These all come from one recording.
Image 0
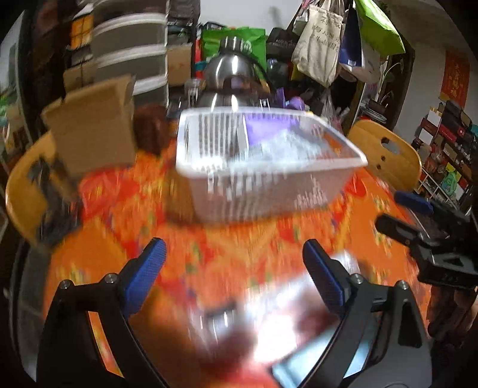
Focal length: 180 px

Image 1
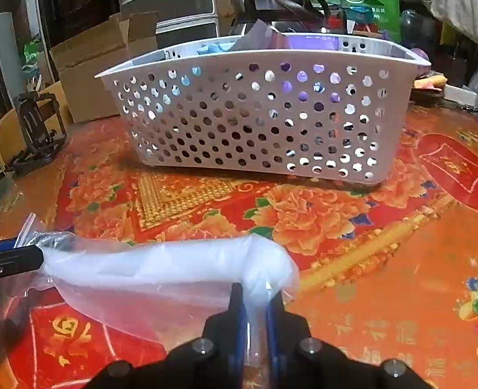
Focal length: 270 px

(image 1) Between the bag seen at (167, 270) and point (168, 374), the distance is 8.4 centimeters.
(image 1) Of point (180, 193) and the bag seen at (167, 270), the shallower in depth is the bag seen at (167, 270).
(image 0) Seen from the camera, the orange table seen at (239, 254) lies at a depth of 26.0 centimeters.
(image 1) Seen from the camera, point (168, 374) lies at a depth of 6.2 centimeters.
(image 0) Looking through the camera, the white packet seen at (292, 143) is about 26.8 centimeters away.
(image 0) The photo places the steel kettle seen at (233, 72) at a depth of 34.2 centimeters.
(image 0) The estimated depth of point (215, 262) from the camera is 24.7 centimeters.
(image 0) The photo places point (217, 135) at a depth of 38.2 centimeters.
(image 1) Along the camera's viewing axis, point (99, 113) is 52.1 centimeters out.
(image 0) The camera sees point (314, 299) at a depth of 20.3 centimeters.
